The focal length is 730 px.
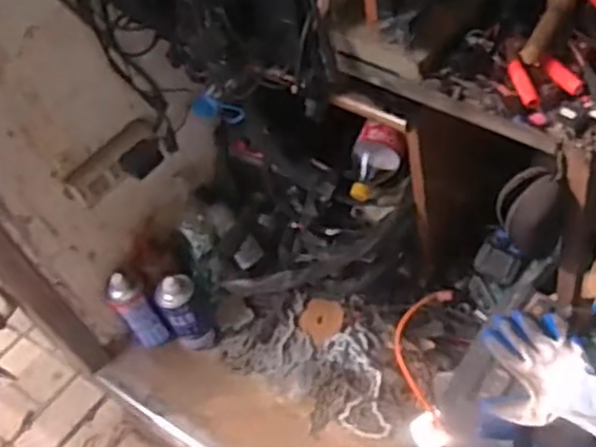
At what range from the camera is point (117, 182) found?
1191mm

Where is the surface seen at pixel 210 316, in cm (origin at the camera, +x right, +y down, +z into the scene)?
(-14.7, 16.4, 134.5)

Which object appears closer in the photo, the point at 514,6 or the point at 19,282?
the point at 514,6

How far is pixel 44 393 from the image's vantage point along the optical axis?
1.733 metres

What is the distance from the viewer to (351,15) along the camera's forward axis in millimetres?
949

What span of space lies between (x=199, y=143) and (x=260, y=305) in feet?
0.997

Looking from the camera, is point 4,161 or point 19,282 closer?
point 4,161

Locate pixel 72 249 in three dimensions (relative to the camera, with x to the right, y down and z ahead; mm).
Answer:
(-343, 40, 1239)

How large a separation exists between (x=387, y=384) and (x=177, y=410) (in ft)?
1.159

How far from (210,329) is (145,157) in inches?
13.36

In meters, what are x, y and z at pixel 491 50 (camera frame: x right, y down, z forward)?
(0.239, -0.216, 0.882)

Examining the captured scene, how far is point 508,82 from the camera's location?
0.857m

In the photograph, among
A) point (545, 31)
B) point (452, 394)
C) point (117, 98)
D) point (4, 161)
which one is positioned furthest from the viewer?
point (117, 98)

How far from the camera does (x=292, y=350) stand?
51.71 inches

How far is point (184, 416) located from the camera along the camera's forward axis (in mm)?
1272

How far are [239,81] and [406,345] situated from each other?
0.500 metres

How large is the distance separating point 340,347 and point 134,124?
495mm

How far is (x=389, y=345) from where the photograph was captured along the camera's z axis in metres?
1.232

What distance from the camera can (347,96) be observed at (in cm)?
101.4

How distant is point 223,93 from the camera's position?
1162mm

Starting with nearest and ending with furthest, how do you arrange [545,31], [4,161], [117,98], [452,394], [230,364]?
1. [545,31]
2. [452,394]
3. [4,161]
4. [117,98]
5. [230,364]

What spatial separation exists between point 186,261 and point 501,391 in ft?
2.142

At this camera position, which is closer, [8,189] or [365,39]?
[365,39]
